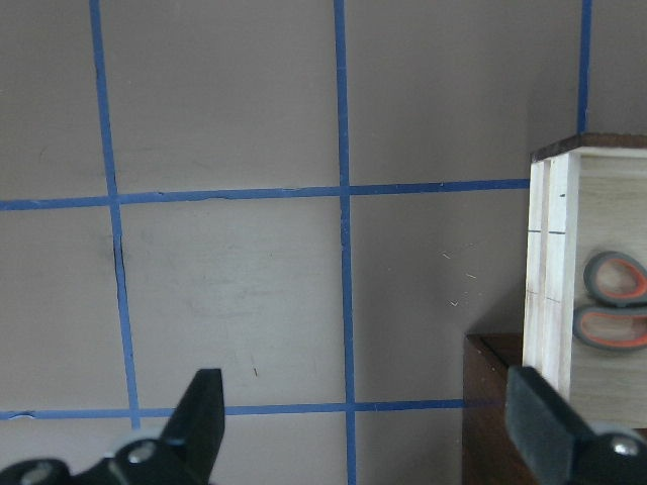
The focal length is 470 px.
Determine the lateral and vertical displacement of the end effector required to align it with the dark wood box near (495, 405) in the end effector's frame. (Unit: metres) In the end effector's frame, pointing the fingers straight at the dark wood box near (495, 405) calls for a shift of 0.136 metres right and 0.111 metres down.
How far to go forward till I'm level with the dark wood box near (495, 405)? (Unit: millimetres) 240 millimetres along the approach axis.
